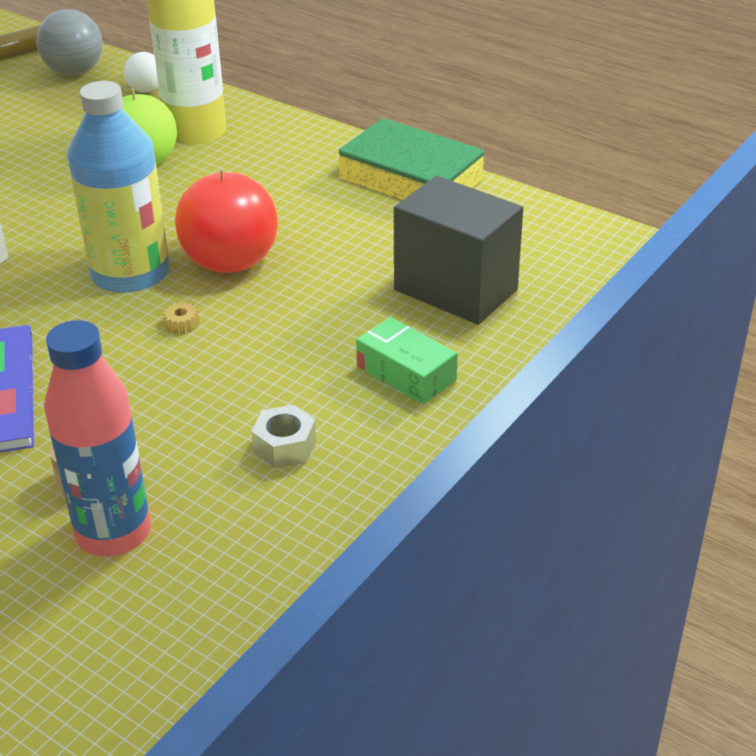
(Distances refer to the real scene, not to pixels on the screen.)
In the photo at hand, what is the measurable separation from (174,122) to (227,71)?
6.777 ft

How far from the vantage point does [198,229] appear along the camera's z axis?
1001 millimetres

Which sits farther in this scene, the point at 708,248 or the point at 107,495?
the point at 708,248

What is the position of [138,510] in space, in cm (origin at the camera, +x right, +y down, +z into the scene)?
(-15.0, 8.3, 80.0)

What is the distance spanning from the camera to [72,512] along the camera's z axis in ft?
2.60

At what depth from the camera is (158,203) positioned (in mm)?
1008

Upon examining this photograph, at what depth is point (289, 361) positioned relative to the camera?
37.68 inches

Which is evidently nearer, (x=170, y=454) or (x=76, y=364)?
(x=76, y=364)

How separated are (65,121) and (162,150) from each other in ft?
0.51

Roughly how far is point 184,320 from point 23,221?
0.23m

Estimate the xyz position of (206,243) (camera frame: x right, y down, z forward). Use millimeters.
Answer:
(-136, -106, 1003)

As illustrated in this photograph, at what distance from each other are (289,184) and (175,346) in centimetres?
25.0

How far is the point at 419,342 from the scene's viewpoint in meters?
0.93

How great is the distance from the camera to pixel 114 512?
0.78 meters

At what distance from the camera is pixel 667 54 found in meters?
3.20

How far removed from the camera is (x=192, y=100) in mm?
1187

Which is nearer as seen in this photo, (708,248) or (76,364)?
(76,364)
